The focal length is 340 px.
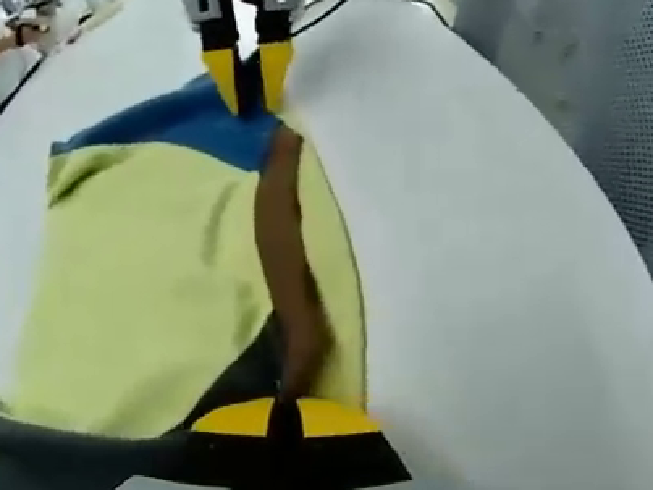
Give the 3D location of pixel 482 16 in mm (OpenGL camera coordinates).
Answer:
(133, 184, -214)

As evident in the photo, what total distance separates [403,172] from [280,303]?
9.0 centimetres

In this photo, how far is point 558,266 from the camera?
0.421ft

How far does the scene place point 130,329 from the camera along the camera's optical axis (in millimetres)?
158

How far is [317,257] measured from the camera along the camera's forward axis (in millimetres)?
155

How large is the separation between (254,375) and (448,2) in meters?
2.494

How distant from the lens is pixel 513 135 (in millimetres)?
168

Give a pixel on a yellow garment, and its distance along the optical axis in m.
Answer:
[157, 259], 0.177 m

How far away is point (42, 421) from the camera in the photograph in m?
0.132

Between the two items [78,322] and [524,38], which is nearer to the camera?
[78,322]

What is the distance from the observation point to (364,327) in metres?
0.135

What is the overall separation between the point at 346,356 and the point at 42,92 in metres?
0.908

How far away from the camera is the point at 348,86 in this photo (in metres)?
0.218

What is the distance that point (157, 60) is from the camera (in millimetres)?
353

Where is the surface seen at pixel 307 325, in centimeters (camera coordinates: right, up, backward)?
(-0.7, -3.3, -13.8)

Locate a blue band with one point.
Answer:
[181,135]

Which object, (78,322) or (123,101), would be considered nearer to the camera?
(78,322)

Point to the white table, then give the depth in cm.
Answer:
(497,325), 12.3 cm

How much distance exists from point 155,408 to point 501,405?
14.8 cm

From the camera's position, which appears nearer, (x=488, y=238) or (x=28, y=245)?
(x=488, y=238)
